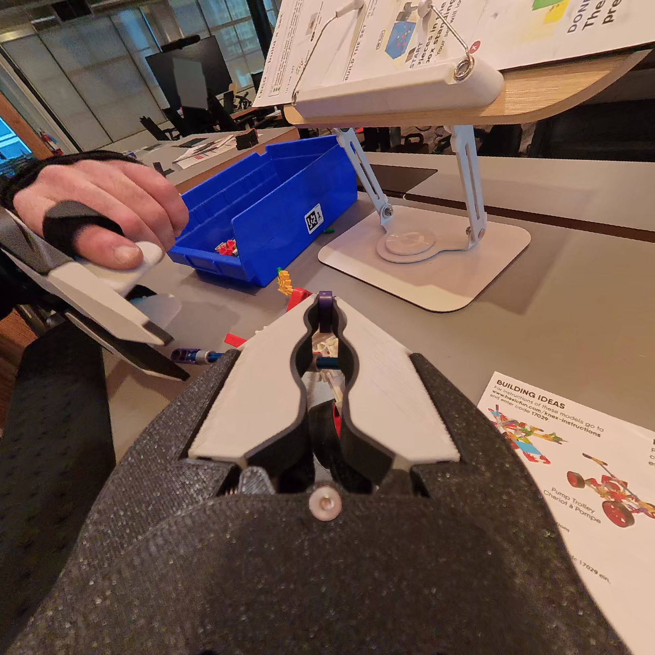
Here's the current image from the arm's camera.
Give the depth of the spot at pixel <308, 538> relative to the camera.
4.7 cm

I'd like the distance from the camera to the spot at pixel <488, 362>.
22.2 cm

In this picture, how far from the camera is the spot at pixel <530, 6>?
15.1 cm

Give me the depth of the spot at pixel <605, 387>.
18.8 cm

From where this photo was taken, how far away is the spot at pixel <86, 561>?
4.7 cm

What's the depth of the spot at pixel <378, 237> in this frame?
39.1 cm

